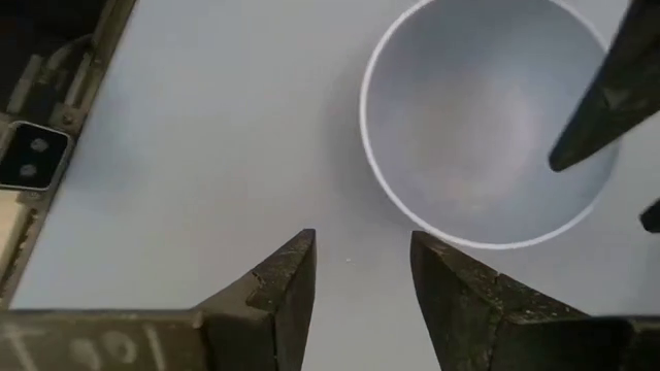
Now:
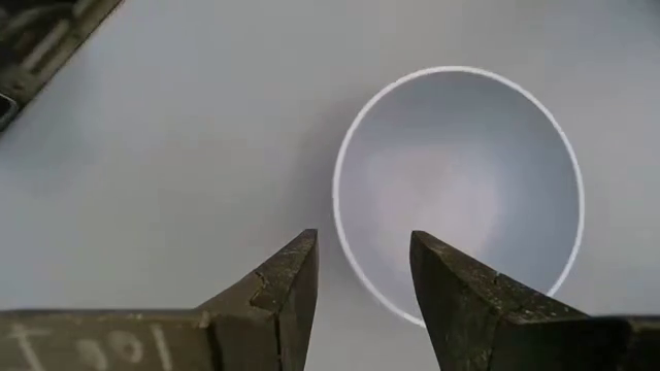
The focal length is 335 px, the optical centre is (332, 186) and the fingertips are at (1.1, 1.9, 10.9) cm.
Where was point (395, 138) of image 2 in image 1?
[413, 80]
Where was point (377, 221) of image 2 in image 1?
[416, 169]
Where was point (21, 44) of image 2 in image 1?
[60, 84]
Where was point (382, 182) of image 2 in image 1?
[410, 130]
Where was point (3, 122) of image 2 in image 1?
[66, 154]
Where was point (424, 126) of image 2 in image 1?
[440, 59]
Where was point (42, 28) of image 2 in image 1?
[72, 64]
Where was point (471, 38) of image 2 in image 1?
out of view
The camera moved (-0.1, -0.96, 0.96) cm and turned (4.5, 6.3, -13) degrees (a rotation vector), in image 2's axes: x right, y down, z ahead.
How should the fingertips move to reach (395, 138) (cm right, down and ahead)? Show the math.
Same point in image 1: (413, 80)
Lens distortion: small, but there's too little parallax to triangulate reliably
Depth by eye: about 24.3 cm
Right of the camera = (x - centre x) * depth / focal length = (395 - 332) * 24.3 / 335 = 4.6 cm
Down from the camera = (y - centre y) * depth / focal length = (138 - 186) * 24.3 / 335 = -3.5 cm
From the fingertips = (right, down, depth) - fingertips = (4.6, -3.5, 24.3) - (1.1, 1.9, 10.9) = (3.5, -5.4, 13.4) cm
Between the fingers? no
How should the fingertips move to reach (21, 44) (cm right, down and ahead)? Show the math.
Same point in image 1: (60, 84)
Lens distortion: small
With the camera's turn undone = (60, 84) rotated by (-4.5, -6.3, 13) degrees = (33, 37)
Disparity in x = 33 - 21 = 12 px
Pixels from centre = 33 - 332 = -299 px
Depth = (focal length * move right - pixels from centre * move ahead) / disparity = (335 * (-0.1) - (-299) * 0.96) / 12 = (-33.5 - (-287.04)) / 12 = 253.54 / 12 = 21.1 cm
Right of the camera: about -19.9 cm
Down from the camera: about -9.1 cm
From the fingertips = (right, down, depth) - fingertips = (-19.9, -9.1, 21.1) - (1.1, 1.9, 10.9) = (-21.0, -11.0, 10.2) cm
Between the fingers? no
